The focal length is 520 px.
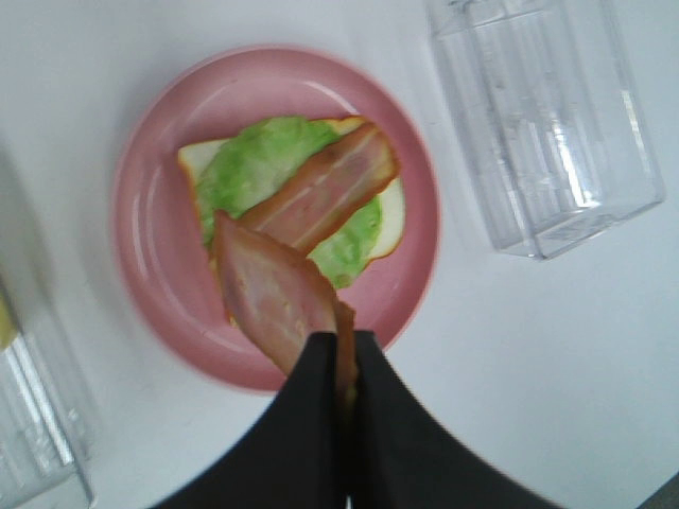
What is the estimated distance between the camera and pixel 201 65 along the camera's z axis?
0.302m

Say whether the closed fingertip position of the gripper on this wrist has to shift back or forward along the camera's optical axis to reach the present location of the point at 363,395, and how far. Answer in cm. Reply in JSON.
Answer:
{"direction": "back", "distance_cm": 3.2}

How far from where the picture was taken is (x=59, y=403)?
29.4cm

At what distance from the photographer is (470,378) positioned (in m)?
0.396

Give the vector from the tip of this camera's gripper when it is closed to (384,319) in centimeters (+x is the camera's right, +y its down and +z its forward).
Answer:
(3.2, 2.8, 23.4)

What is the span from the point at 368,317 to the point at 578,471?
232 millimetres

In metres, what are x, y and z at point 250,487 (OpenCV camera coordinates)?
(-0.010, 0.031, 0.063)

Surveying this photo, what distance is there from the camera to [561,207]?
436 millimetres

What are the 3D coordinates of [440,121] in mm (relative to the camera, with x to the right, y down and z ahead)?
(78, -83, 397)

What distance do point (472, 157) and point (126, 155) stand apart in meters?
0.248

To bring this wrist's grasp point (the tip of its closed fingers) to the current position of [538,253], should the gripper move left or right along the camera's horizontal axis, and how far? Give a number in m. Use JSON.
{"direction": "right", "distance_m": 0.137}

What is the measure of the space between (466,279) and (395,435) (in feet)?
1.100

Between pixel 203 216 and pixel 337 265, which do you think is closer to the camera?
pixel 203 216

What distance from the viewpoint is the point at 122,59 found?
12.41 inches

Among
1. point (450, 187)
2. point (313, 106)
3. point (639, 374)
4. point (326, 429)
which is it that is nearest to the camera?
point (326, 429)

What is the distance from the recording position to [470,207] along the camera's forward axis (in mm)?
404

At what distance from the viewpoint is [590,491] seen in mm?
432

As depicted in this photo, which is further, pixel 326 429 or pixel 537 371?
pixel 537 371

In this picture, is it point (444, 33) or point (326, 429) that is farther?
point (444, 33)

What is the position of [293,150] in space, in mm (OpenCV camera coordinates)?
(-27, -49, 319)

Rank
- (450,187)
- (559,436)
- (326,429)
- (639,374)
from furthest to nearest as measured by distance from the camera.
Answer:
(639,374) > (559,436) > (450,187) > (326,429)

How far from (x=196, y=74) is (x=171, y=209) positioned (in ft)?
0.265

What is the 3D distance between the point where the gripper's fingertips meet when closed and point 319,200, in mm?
206

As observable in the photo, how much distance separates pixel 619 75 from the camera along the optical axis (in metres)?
0.470

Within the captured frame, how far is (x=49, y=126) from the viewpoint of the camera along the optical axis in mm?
299

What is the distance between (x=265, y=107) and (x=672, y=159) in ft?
1.269

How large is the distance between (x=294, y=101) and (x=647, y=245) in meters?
0.345
